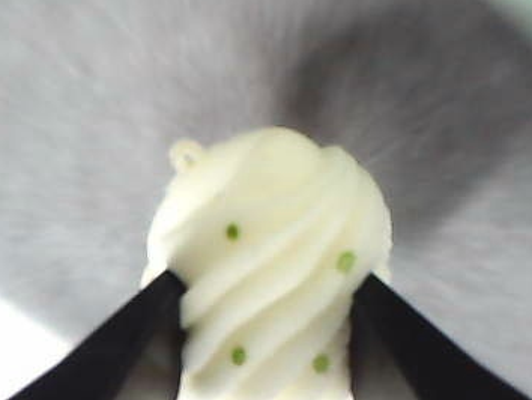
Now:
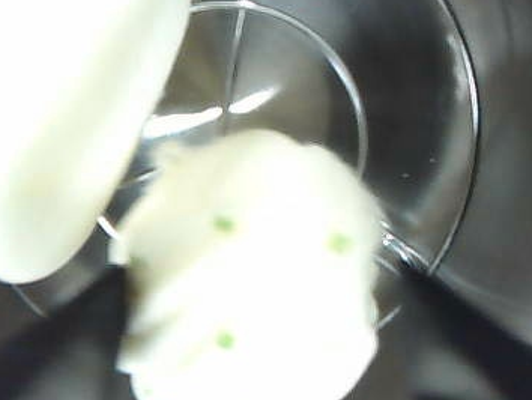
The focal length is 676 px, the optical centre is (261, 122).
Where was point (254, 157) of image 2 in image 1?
moved
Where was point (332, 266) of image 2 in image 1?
moved
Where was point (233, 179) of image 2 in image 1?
moved
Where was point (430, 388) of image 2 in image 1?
on the gripper
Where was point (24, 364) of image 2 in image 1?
on the gripper
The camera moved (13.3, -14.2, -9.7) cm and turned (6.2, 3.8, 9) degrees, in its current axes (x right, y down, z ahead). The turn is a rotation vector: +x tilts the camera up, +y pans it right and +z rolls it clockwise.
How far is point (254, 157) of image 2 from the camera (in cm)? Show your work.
Match in image 1: it moved, so can't triangulate
Depth by eye ≈ 11.5 cm
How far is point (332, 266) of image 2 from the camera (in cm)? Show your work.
Match in image 1: it moved, so can't triangulate
Depth by eye ≈ 11.1 cm
